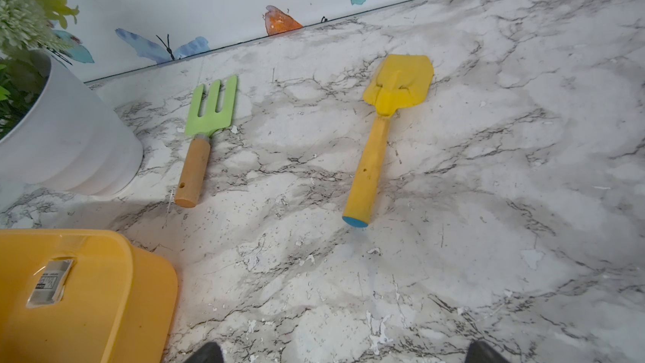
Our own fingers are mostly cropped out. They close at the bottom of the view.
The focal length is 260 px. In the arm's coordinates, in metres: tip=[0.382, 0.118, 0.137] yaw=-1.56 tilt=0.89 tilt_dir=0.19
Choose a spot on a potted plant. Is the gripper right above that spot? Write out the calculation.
Potted plant: at (51, 137)
Where the gripper would land: (370, 344)
Gap right in the image ≈ -0.296 m
Gap up in the image ≈ 0.168 m
Image right, in the arm's axes = (cos(yaw), sin(yaw)) = (cos(-1.56), sin(-1.56)) = (0.011, -1.000)
Image up, in the arm's axes = (-sin(yaw), cos(yaw)) = (1.000, 0.011)
Move = gap right × image right + gap up × image up = -0.296 × (0.011, -1.000) + 0.168 × (1.000, 0.011) = (0.165, 0.298) m
Goal = tip + move = (0.382, 0.118) + (0.165, 0.298) = (0.547, 0.416) m
Distance to move = √(0.165² + 0.298²) = 0.341 m
Lined up (within 0.02 m)? 0.341 ≥ 0.02, so no
